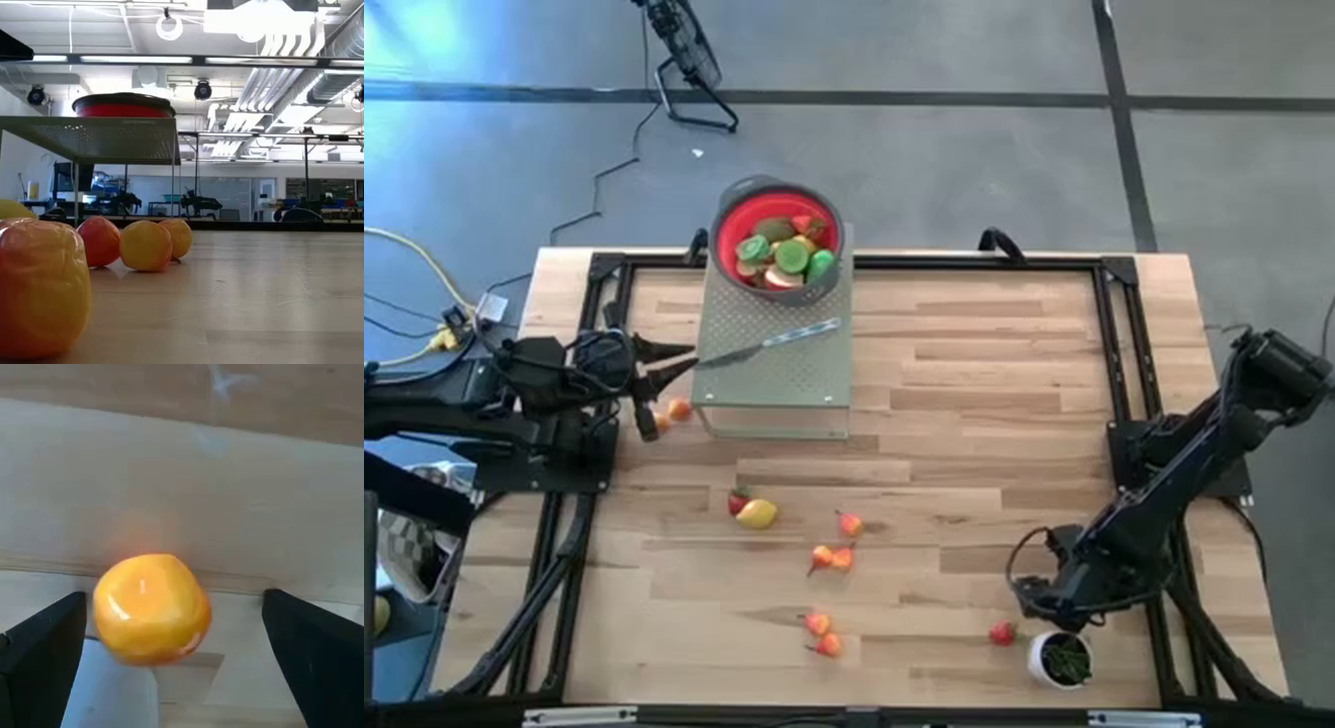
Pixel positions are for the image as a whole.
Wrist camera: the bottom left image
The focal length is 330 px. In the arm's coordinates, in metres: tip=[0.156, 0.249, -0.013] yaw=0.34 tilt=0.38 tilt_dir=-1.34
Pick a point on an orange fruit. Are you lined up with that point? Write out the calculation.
Orange fruit: at (151, 608)
Where the gripper would land: (181, 594)
Offset right in the image ≈ -0.010 m
Offset up in the image ≈ 0.023 m, ignoring height (the point only appears below the landing spot because of the viewpoint)
Image right, in the arm's axes = (cos(yaw), sin(yaw)) = (cos(0.34), sin(0.34)) = (0.943, 0.333)
Image up, in the arm's axes = (-sin(yaw), cos(yaw)) = (-0.333, 0.943)
Move = offset right × image right + offset up × image up = -0.010 × (0.943, 0.333) + 0.023 × (-0.333, 0.943) = (-0.017, 0.018) m
Goal = tip + move = (0.156, 0.249) + (-0.017, 0.018) = (0.139, 0.267) m
Distance to move = √((-0.017)² + 0.018²) = 0.025 m
Lined up (within 0.02 m)? 0.025 ≥ 0.02, so no
